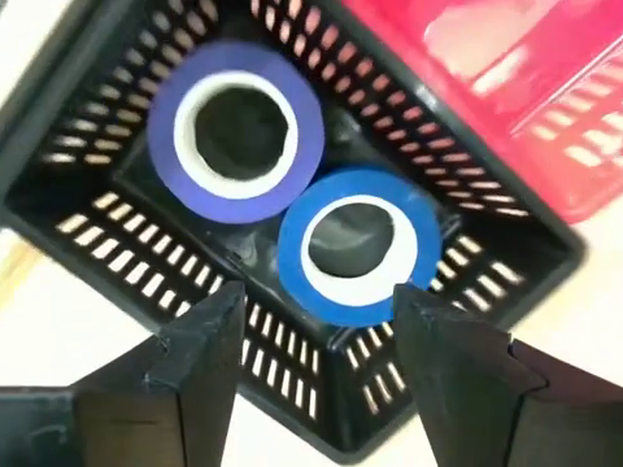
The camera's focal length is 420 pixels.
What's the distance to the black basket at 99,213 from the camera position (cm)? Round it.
The camera is 15 centimeters from the black basket at 99,213.
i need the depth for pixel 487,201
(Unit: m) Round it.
Maybe 0.15 meters.
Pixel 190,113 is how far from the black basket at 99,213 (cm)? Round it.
Roughly 5 centimeters.
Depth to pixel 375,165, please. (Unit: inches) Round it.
7 inches from the camera.
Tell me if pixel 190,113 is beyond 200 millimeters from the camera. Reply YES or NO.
NO
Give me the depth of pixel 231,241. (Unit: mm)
Approximately 183 millimeters.
